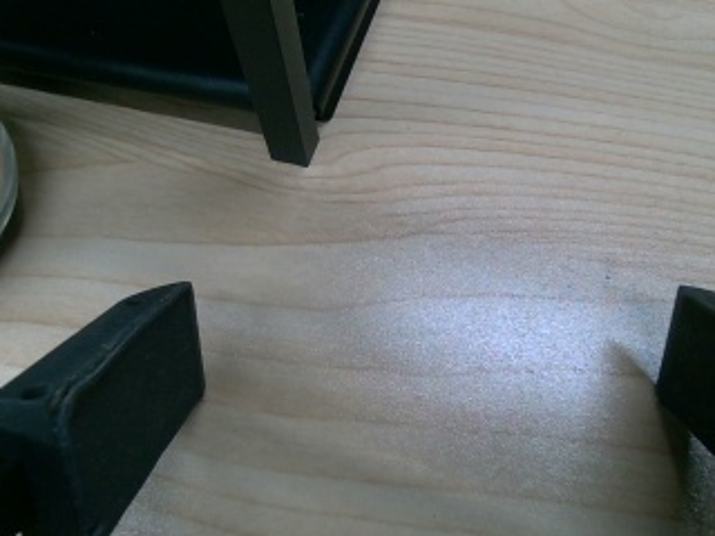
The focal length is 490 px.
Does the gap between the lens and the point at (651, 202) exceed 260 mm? No.
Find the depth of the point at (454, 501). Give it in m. 0.09 m.
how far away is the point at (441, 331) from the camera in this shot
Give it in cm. 10 cm.
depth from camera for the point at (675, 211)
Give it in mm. 107 mm.
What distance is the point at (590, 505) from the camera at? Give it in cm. 9 cm.
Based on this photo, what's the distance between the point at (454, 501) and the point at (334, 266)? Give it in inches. 2 in.
